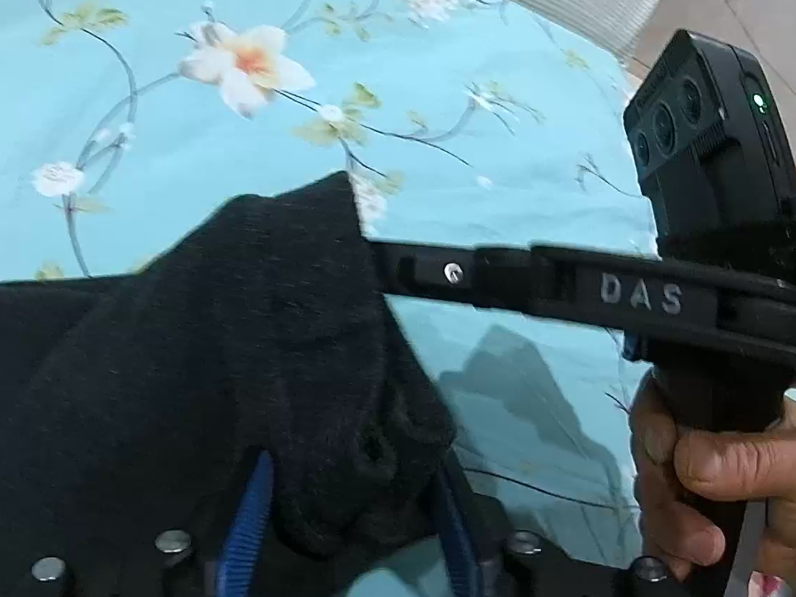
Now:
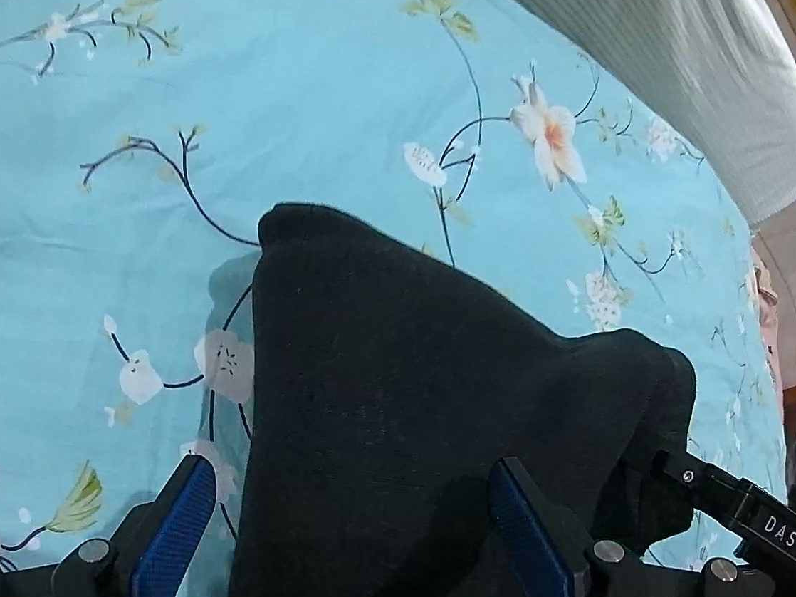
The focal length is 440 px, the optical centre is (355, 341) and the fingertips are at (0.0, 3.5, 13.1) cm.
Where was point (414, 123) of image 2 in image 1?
[48, 145]
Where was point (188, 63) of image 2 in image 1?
out of view
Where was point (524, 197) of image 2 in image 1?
[204, 141]
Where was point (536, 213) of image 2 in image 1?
[224, 149]
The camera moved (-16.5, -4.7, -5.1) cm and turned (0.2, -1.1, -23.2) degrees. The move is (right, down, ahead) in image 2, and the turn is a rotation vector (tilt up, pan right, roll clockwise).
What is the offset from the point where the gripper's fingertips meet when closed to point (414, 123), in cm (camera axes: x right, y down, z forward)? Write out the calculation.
Same point in image 1: (48, 145)
Lens distortion: too large to triangulate
Estimated depth ≈ 26.7 cm
Right of the camera ≈ 3.9 cm
Down from the camera ≈ -14.6 cm
From the fingertips = (right, down, depth) - fingertips = (3.9, -14.6, 26.7) - (0.0, 3.5, 13.1) = (3.9, -18.1, 13.6) cm
Between the fingers? no
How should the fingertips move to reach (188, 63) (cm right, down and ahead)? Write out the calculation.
Same point in image 1: out of view, so can't triangulate
Estimated depth ≈ 19.6 cm
Right of the camera ≈ -9.3 cm
Down from the camera ≈ -15.4 cm
From the fingertips = (right, down, depth) - fingertips = (-9.3, -15.4, 19.6) - (0.0, 3.5, 13.1) = (-9.3, -18.9, 6.5) cm
Between the fingers? no
